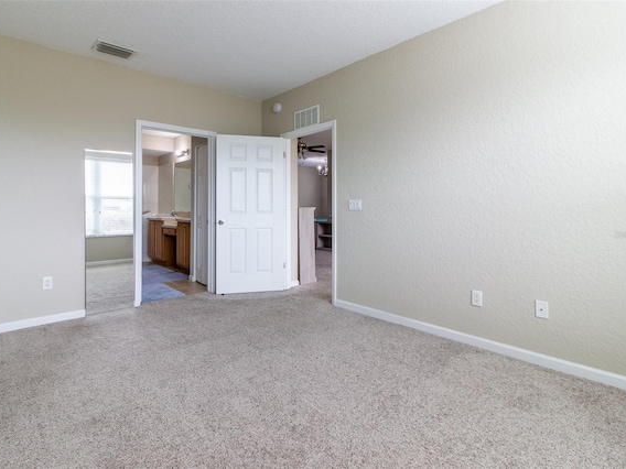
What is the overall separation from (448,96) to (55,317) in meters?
4.07

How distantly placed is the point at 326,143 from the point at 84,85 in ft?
16.0

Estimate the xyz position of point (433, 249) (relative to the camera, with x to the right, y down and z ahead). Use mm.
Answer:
(1039, 129, 2961)

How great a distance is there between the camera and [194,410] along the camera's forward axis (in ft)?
5.62

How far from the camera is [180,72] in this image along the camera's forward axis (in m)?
3.73

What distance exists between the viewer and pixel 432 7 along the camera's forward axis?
101 inches

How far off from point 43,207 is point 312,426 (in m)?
3.12

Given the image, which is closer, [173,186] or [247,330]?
[247,330]

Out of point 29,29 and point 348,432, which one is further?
point 29,29

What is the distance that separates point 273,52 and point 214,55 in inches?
23.7

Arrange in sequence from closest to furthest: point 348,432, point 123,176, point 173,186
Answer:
point 348,432, point 123,176, point 173,186

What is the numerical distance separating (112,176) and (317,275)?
328cm

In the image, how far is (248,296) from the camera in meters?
4.13

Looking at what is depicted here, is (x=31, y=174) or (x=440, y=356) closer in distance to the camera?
(x=440, y=356)

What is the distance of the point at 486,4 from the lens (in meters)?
2.54

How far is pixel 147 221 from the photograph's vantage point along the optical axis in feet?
19.1

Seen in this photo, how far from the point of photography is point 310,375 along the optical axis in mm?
2118

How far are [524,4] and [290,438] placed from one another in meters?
3.09

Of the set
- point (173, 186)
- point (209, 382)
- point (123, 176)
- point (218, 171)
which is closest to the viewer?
point (209, 382)

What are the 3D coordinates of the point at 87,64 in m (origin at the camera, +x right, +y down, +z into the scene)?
(-2.26, -1.71, 3.31)

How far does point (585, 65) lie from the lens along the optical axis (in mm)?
2190

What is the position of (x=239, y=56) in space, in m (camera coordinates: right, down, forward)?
(-0.74, -1.78, 3.36)

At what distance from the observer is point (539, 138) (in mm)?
2370
